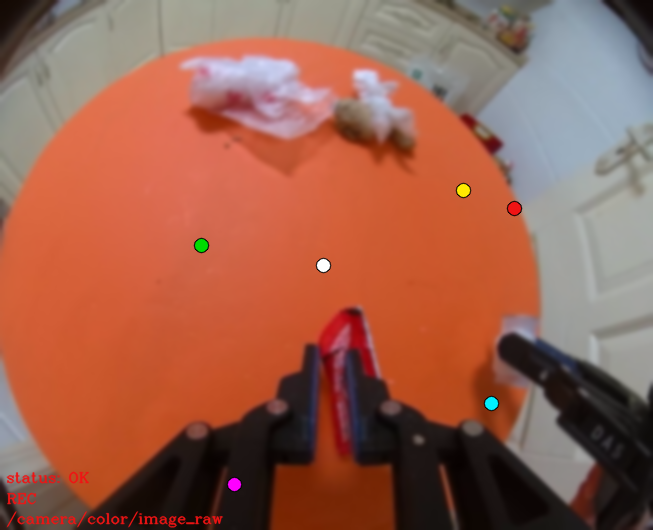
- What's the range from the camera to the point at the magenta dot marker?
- The camera is 4.0 cm from the point at the magenta dot marker.
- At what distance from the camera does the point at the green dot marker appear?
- Somewhere near 19.5 cm.
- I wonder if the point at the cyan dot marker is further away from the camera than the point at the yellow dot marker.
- No
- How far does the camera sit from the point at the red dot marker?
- Roughly 32.7 cm.
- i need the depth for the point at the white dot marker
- It's roughly 21.6 cm from the lens.
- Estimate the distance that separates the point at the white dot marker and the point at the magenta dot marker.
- 18.2 cm or so.
